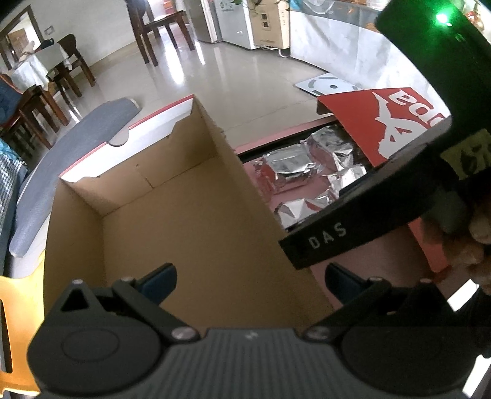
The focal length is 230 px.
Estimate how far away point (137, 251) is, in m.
0.288
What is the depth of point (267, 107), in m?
0.878
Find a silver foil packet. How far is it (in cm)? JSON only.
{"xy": [287, 168], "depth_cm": 28.5}
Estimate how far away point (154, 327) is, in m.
0.061
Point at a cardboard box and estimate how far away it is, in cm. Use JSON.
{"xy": [270, 18], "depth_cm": 96.3}
